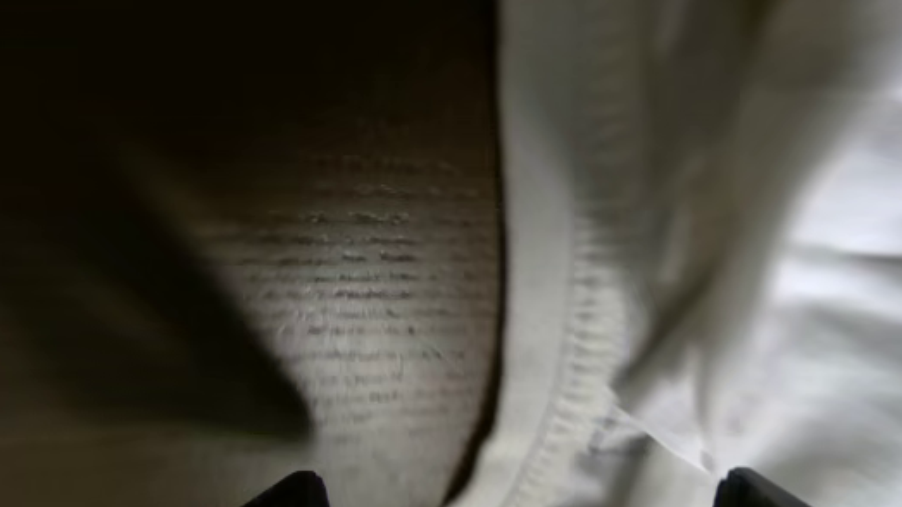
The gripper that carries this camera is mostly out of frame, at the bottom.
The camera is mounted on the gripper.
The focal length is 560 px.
gripper tip distance to the white cloth at (797, 145) (millimeters)	75
